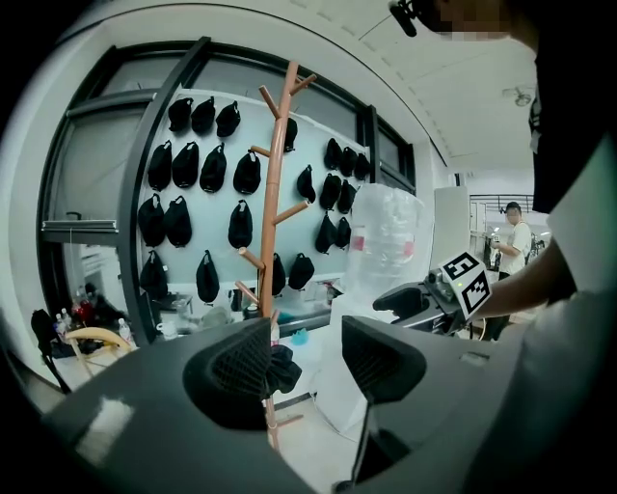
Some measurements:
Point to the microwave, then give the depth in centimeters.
I can't answer that: there isn't a microwave in the photo.

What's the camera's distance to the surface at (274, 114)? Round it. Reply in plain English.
It's about 30 centimetres away.

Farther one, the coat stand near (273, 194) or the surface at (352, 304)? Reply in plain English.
I'd go with the surface at (352, 304).

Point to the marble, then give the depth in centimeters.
I can't see the marble here.

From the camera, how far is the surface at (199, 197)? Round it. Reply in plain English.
67 centimetres.

